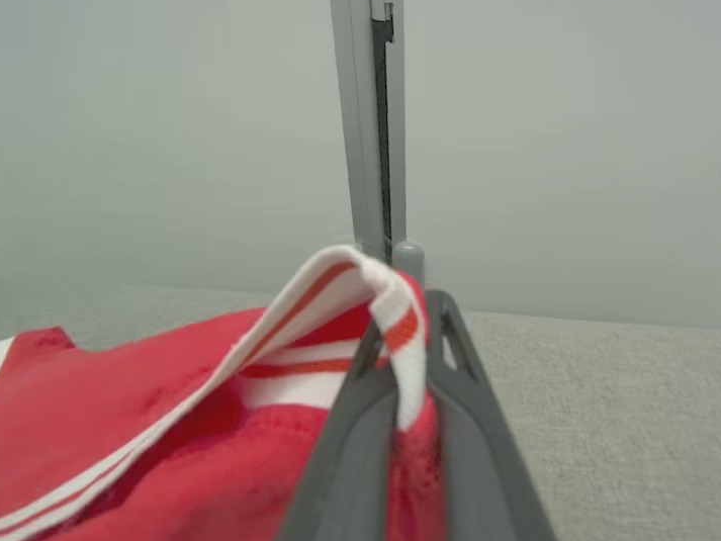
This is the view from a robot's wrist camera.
Question: Which one is deeper in the image, the spot at (x=235, y=110) or the spot at (x=42, y=150)?
a. the spot at (x=235, y=110) b. the spot at (x=42, y=150)
Answer: b

Question: depth of the spot at (x=173, y=281)
a. 53.9 in b. 103.9 in c. 28.0 in d. 200.0 in
Answer: c

Question: How far does the spot at (x=624, y=398) lie from the point of view of this shot?
a. 9.5 in b. 15.9 in
Answer: a

Question: Am I right that the spot at (x=304, y=181) is closer to the camera than the spot at (x=540, y=414), or not?
a. No b. Yes
Answer: a

Question: Please tell me the depth of the spot at (x=492, y=250) as seen from the camera.
a. 47.4 in b. 22.9 in
Answer: b

Question: how far between the spot at (x=42, y=150) and the spot at (x=492, y=250)
a. 37.8 in b. 21.9 in
Answer: b

Question: Can you estimate how far the spot at (x=624, y=398) is from the spot at (x=235, y=110)?
a. 39.3 in b. 8.9 in c. 18.8 in d. 4.3 in
Answer: c

Question: Estimate, in the real 3D scene, the distance from the spot at (x=540, y=414) to the spot at (x=304, y=181).
a. 9.3 in b. 16.3 in
Answer: b

